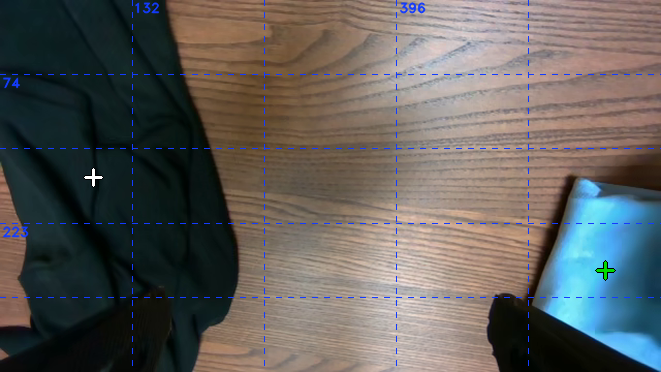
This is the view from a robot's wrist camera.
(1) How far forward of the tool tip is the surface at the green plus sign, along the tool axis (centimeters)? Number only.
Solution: 12.4
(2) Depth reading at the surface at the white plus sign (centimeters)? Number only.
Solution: 25.9
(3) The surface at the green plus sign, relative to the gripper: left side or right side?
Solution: right
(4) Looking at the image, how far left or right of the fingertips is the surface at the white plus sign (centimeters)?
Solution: left: 18.6
